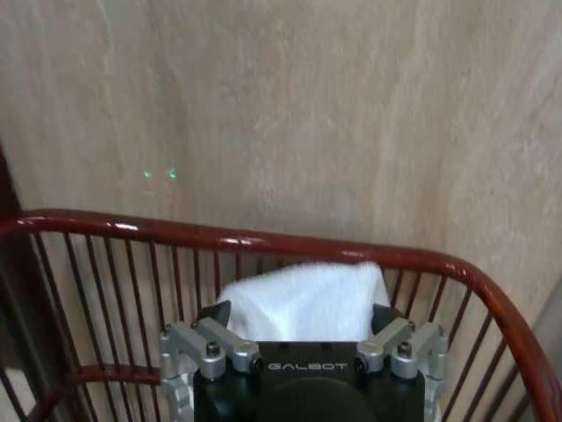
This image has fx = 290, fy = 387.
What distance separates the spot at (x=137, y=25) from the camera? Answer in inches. That's 7.4 in.
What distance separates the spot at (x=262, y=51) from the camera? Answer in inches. That's 7.4 in.
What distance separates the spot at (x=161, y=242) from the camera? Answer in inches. That's 9.1 in.
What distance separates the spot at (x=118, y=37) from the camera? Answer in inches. That's 7.6 in.
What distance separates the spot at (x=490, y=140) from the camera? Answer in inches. That's 7.8 in.
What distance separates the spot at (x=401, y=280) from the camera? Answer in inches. That's 9.2 in.
